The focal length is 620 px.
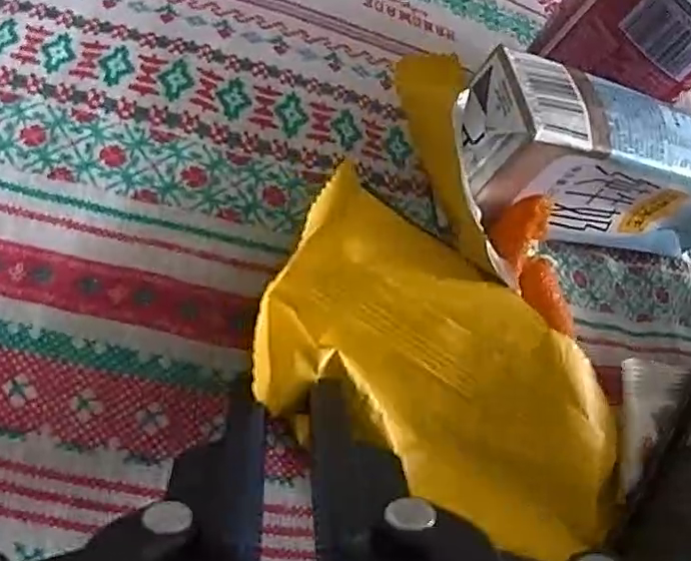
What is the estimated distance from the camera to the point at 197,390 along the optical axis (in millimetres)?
131

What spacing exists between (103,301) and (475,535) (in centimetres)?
9.3

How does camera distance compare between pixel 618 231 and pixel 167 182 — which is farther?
pixel 618 231

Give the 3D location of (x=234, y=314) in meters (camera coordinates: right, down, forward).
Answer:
(-0.026, 0.008, 0.142)

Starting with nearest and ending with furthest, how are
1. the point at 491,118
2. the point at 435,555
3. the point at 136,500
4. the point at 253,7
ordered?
1. the point at 435,555
2. the point at 136,500
3. the point at 491,118
4. the point at 253,7

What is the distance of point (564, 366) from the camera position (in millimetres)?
141

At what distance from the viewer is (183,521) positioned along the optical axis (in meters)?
0.08

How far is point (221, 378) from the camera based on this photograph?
5.30 inches

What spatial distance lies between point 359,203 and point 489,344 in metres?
0.04

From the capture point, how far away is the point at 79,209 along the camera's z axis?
0.14 m

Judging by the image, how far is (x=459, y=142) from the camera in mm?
155

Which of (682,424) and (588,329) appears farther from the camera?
(588,329)

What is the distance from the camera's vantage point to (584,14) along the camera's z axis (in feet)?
0.59

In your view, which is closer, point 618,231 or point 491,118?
point 491,118

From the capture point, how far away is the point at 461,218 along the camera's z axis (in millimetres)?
156

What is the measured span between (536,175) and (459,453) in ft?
0.24

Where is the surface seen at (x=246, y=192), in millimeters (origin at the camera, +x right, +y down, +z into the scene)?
(-26, -23, 158)

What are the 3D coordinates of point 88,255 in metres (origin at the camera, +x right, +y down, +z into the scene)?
(-0.058, -0.005, 0.132)

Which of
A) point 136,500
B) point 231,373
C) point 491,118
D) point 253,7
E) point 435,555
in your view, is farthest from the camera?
point 253,7

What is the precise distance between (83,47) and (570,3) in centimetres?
16.1

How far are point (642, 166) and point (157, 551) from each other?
155 millimetres

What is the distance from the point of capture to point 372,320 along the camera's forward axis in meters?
0.14

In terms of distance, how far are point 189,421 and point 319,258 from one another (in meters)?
0.05
